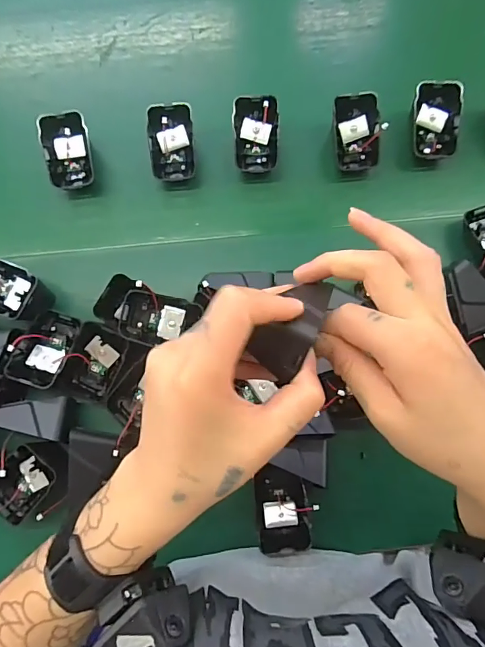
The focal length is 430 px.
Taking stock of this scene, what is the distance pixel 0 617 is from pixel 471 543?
11.26 inches

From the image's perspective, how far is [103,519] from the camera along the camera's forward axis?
241 millimetres

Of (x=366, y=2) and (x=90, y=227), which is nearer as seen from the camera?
(x=90, y=227)

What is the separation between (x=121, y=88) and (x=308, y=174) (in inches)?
8.72

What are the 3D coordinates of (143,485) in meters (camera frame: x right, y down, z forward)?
(-0.053, 0.086, 0.229)

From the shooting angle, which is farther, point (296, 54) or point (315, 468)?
point (296, 54)

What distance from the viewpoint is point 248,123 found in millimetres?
427

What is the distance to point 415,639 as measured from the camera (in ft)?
0.724

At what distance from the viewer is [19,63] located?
1.545ft

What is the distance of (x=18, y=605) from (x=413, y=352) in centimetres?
26.8

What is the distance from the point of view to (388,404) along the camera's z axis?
222 mm

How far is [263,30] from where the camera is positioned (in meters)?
0.463

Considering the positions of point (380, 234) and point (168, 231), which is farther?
point (168, 231)

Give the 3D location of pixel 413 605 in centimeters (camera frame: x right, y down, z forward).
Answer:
(9.6, 15.9, 24.3)

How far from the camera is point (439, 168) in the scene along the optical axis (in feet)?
1.448

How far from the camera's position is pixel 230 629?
0.236 m

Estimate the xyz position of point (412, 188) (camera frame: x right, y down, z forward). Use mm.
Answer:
(171, -136, 435)

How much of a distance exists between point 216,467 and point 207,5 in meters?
0.505

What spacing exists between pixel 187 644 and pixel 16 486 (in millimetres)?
223

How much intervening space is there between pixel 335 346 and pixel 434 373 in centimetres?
5.5

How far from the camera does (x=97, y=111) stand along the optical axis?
0.458m

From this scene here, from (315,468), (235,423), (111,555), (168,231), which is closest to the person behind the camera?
(235,423)

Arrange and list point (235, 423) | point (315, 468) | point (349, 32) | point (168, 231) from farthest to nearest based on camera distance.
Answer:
point (349, 32) → point (168, 231) → point (315, 468) → point (235, 423)
